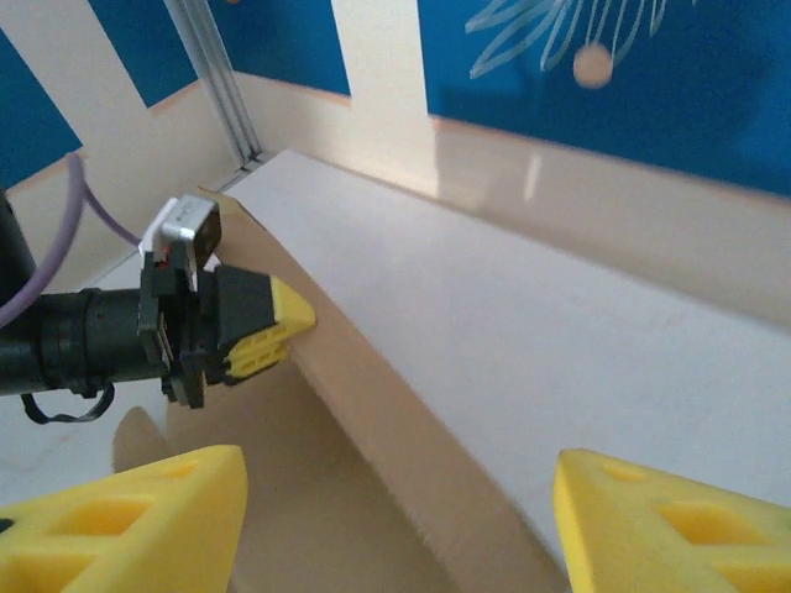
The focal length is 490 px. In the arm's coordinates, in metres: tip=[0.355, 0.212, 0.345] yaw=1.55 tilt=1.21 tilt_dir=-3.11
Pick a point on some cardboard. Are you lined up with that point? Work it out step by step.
Cardboard: at (368, 499)
Going straight down, the gripper lands: below the image
Error right in the image: about -0.068 m
Error up in the image: about 0.114 m
Image right, in the arm's axes = (cos(yaw), sin(yaw)) = (cos(1.55), sin(1.55)) = (0.021, 1.000)
Image up, in the arm's axes = (-sin(yaw), cos(yaw)) = (-1.000, 0.021)
Move = error right * image right + error up * image up = -0.068 * (0.021, 1.000) + 0.114 * (-1.000, 0.021) = (-0.115, -0.066) m
Goal = tip + move = (0.355, 0.212) + (-0.115, -0.066) = (0.240, 0.146) m
Distance to move = sqrt((-0.115)^2 + (-0.066)^2) = 0.133 m
Lined up (within 0.02 m)? 0.133 >= 0.02, so no
